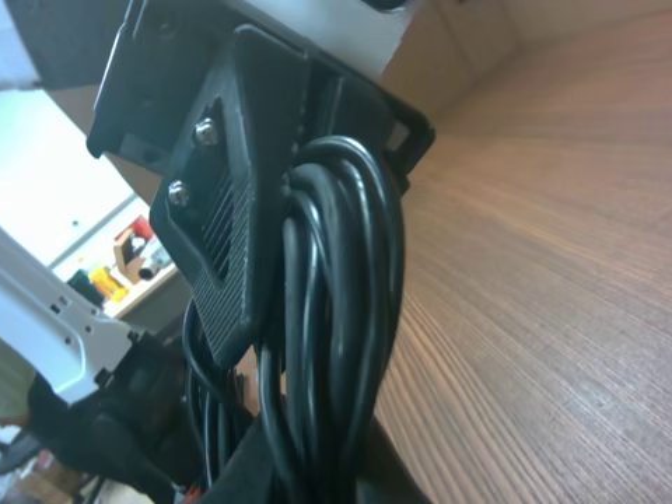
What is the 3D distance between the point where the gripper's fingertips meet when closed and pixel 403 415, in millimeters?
292

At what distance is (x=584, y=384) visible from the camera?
0.291m

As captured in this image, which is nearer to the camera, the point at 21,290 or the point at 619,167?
the point at 21,290

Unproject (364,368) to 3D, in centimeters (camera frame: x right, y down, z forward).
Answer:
(0.4, 1.8, 7.1)

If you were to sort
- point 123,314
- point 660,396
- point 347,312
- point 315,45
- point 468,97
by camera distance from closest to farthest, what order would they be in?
point 347,312, point 315,45, point 660,396, point 468,97, point 123,314

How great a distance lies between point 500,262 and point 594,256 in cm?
8.3

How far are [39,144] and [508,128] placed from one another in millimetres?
2267

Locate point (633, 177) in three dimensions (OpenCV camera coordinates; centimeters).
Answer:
(26.3, -6.6, 40.8)

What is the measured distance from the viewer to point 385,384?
1.325 ft

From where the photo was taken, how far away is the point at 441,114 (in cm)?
87.9

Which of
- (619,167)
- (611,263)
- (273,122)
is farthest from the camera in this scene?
(619,167)

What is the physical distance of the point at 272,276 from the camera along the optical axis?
3.21 inches

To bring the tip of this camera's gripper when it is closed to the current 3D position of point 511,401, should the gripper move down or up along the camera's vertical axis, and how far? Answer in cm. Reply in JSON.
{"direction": "down", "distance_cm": 6.8}

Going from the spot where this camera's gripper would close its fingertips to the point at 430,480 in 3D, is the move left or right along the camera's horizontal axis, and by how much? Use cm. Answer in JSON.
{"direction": "right", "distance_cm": 6.7}

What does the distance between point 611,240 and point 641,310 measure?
8.1 centimetres

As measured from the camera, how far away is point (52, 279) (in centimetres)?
35.3

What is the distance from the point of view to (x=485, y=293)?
414mm

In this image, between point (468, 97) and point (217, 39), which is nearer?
point (217, 39)

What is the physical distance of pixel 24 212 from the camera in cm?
218.9

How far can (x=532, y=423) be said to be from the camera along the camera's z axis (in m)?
0.293

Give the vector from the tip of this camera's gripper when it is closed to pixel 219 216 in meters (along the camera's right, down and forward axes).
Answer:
(-0.025, -0.043, 0.013)

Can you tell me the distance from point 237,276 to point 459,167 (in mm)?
604

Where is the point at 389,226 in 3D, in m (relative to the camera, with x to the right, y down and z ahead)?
(0.009, -0.004, 0.075)

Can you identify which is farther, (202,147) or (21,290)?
(21,290)

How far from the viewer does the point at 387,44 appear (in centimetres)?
13.1

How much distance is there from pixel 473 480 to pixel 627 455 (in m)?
0.088

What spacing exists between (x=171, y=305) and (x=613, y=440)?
78.30 inches
